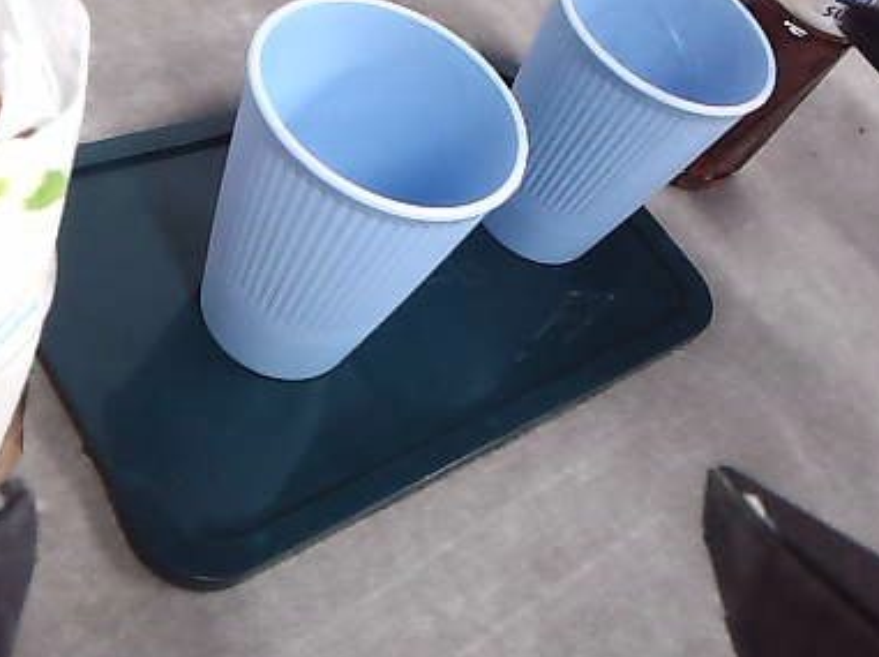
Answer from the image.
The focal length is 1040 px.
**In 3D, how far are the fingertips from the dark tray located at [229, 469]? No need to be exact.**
Around 21 cm.

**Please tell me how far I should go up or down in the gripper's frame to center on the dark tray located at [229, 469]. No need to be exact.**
Down by 11 cm.

